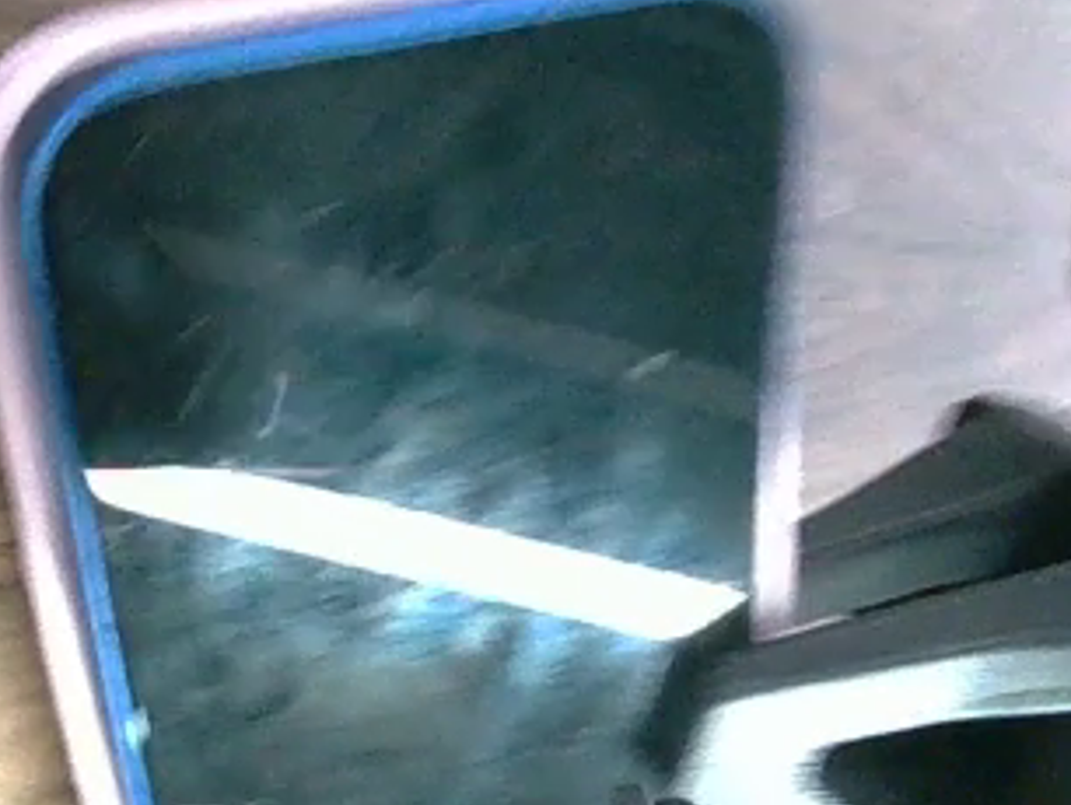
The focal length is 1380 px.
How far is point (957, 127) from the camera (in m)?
0.308
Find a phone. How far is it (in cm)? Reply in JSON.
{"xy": [379, 274], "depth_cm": 11.5}
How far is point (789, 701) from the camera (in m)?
0.146
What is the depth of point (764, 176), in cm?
13.0
